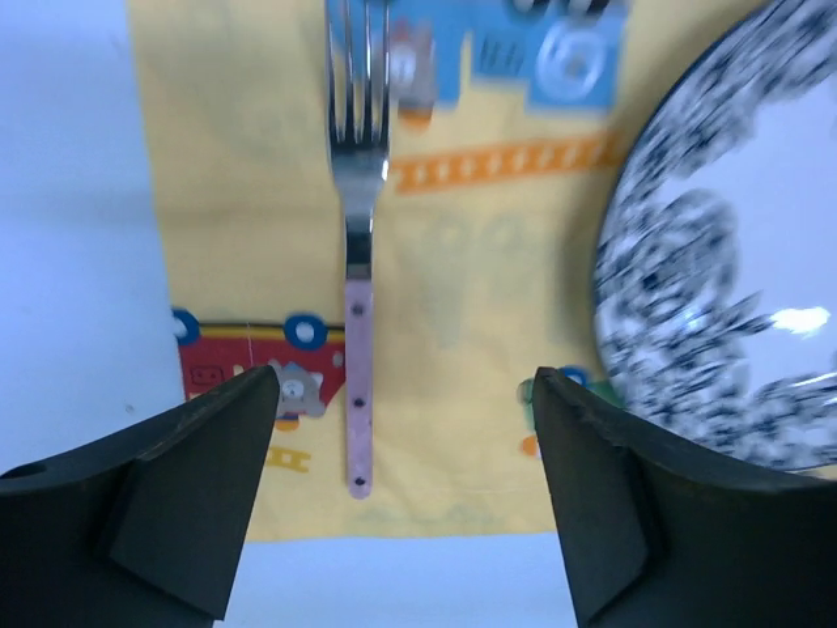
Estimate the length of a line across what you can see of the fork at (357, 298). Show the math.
Real size ~ 19.2 cm
Edge pixels: (357, 77), (357, 497)
Apparent size = 497 - 77 = 420 px
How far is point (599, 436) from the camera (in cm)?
9.3
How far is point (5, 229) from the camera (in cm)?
20.2
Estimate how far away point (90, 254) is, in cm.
20.8
